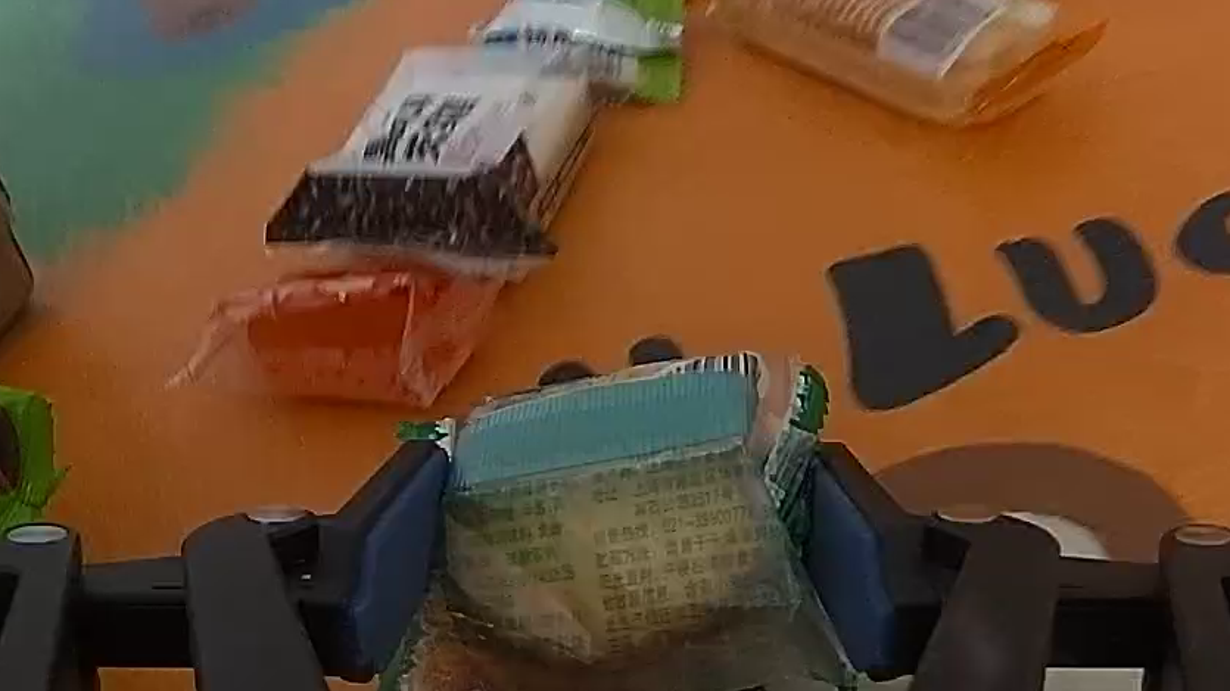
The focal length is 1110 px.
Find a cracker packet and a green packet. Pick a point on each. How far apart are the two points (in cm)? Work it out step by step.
Cracker packet: pixel (952, 44), depth: about 23.2 cm
Green packet: pixel (607, 18), depth: about 27.9 cm
Difference in the image plane: about 7.6 cm
Depth difference = 27.9 - 23.2 = 4.7 cm
Distance = sqrt(difference in the image plane^2 + depth difference^2) = sqrt(7.6^2 + 4.7^2) = 8.9 cm
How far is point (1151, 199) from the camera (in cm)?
21.2
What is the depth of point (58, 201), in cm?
31.2
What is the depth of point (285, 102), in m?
0.33
